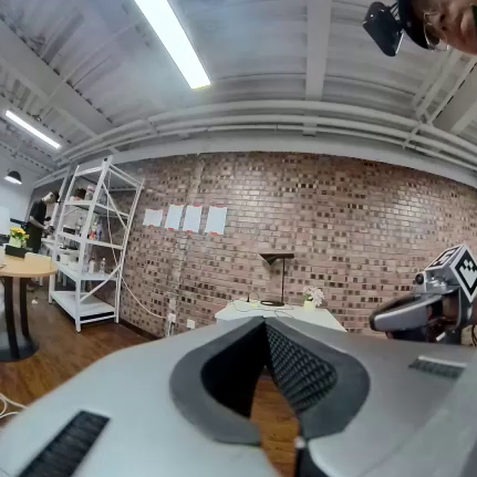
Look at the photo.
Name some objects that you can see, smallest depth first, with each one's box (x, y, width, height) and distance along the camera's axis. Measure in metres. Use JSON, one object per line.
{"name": "white table", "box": [216, 300, 130, 32], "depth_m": 1.077}
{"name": "white flower", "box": [303, 287, 21, 20], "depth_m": 1.295}
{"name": "white paper sheet", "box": [205, 206, 22, 29], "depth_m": 1.730}
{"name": "white paper sheet", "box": [183, 205, 20, 29], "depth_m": 1.767}
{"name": "white paper sheet", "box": [165, 205, 19, 25], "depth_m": 1.824}
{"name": "white paper sheet", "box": [143, 209, 21, 18], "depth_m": 1.851}

